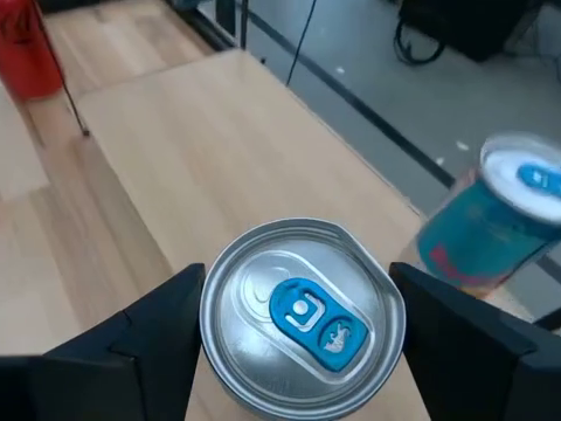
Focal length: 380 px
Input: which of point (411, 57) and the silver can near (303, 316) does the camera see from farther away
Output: point (411, 57)
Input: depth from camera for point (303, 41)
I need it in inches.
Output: about 85.5 inches
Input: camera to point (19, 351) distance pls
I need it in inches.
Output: about 10.6 inches
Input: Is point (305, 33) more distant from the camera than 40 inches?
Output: yep
